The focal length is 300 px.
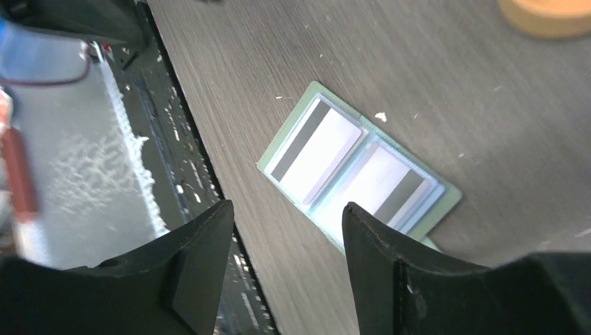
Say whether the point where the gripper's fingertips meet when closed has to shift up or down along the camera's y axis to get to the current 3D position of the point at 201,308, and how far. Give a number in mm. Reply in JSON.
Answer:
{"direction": "down", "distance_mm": 28}

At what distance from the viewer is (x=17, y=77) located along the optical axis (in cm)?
65.8

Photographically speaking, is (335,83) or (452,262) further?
(335,83)

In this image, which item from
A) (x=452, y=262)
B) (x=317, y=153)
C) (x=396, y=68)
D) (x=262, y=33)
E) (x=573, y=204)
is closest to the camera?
(x=452, y=262)

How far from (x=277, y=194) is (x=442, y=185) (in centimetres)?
15.3

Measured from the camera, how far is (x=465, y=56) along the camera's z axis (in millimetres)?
217

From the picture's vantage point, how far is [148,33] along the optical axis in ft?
1.361

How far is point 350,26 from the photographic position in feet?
0.861

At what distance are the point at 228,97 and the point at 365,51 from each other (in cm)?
15.9

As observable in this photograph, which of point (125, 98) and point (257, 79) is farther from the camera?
point (125, 98)

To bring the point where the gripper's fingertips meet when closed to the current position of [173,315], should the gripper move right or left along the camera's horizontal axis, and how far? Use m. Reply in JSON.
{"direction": "left", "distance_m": 0.028}

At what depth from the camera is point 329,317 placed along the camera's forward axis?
0.277 m

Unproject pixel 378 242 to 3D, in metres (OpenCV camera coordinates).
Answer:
(0.026, 0.022, 0.092)

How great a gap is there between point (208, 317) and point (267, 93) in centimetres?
24.2

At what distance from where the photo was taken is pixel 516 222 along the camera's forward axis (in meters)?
0.203

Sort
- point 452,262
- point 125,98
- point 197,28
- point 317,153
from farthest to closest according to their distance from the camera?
point 125,98 > point 197,28 > point 317,153 > point 452,262

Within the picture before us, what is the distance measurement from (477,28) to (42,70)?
73.8cm

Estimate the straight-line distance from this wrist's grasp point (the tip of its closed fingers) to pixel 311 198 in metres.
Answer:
0.125

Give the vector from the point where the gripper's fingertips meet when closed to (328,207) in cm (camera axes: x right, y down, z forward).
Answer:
(3.5, 1.4, 11.4)

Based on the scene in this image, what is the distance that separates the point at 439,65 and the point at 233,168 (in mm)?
221

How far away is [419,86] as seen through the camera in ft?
0.769

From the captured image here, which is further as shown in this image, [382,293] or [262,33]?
[262,33]

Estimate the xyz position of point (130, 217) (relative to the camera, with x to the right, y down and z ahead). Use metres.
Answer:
(-0.235, 0.067, 0.437)

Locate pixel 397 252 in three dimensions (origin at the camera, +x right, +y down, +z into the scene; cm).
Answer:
(2.9, 2.2, 8.3)

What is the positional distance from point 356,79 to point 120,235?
40.9 cm

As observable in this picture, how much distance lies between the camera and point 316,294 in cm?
28.4

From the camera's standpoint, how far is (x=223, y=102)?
13.51 inches
